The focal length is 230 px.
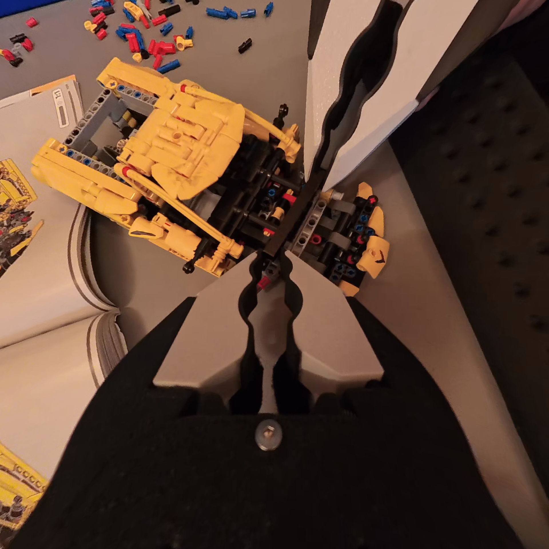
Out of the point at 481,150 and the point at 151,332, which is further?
the point at 481,150

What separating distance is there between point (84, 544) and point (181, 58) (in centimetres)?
33.8

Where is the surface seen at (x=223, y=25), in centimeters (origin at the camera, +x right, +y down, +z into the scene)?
(-5.4, -26.3, 24.3)

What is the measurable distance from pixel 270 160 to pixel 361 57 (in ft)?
0.24

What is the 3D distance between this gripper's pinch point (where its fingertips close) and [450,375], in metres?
0.15

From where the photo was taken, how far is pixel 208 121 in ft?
0.45

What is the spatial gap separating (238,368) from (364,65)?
19.3cm

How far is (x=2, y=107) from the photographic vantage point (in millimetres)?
237

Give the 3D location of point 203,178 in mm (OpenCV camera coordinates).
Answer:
(-40, -54, 128)

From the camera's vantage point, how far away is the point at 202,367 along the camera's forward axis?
0.07 m

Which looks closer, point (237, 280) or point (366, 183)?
point (237, 280)

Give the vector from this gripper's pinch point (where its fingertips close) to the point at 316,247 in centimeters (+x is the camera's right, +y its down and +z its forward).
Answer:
(3.0, -0.5, 1.1)

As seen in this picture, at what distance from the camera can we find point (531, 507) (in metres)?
0.14

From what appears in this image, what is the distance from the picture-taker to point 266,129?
0.15 meters

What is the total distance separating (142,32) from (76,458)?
1.223 feet

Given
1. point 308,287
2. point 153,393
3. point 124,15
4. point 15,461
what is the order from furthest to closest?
point 124,15 → point 15,461 → point 308,287 → point 153,393

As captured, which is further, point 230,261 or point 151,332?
point 230,261

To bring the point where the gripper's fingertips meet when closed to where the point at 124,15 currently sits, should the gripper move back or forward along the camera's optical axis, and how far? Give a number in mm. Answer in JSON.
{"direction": "forward", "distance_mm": 103}

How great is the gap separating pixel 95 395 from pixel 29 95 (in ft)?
1.15

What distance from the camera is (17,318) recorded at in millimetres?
161

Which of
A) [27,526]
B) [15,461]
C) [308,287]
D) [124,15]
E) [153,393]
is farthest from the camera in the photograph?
[124,15]

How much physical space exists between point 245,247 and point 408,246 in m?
0.13

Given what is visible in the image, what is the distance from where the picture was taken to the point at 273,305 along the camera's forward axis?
17.9 centimetres

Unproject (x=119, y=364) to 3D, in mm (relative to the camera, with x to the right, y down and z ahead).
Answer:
(-46, 27, 68)

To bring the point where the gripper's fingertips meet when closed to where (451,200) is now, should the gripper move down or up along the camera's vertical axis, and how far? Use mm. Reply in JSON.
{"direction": "up", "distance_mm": 40}

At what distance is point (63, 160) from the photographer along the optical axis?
0.16m

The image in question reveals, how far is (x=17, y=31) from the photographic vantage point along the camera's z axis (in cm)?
26.0
